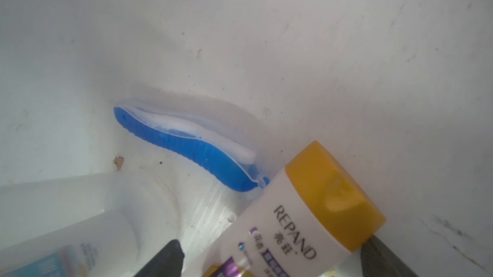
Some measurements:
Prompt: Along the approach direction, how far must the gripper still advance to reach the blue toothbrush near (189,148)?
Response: approximately 0.034m

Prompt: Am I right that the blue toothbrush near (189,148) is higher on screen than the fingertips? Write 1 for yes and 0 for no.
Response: 1

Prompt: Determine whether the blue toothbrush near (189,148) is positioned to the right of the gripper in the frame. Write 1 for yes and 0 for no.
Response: 0

